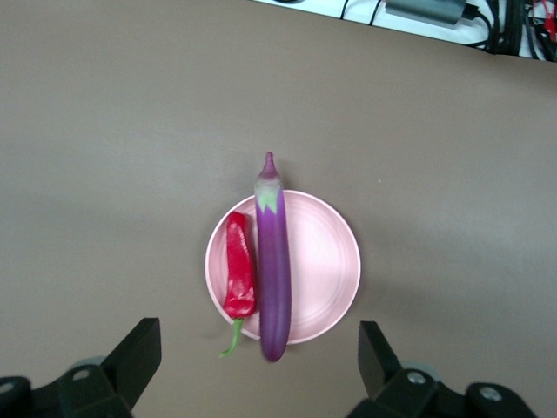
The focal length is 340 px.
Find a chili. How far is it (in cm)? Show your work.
Pixel: (239, 274)
Opposite edges: (238, 340), (243, 214)
Span in the image = √((243 − 238)² + (340 − 214)²) = 126 px
Physical span ≈ 16.5 cm
Distance = focal length × physical span ÷ span in the image = 340 × 16.5 ÷ 126 = 44.5 cm
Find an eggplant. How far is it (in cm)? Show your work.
Pixel: (274, 260)
Opposite edges: (270, 152), (276, 360)
Span in the image = √((276 − 270)² + (360 − 152)²) = 208 px
Physical span ≈ 25.6 cm
Distance = focal length × physical span ÷ span in the image = 340 × 25.6 ÷ 208 = 41.8 cm
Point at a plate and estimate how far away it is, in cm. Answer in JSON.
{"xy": [327, 260], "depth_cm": 44.9}
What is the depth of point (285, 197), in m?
0.442
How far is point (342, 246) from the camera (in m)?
0.444
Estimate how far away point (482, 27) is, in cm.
43.5
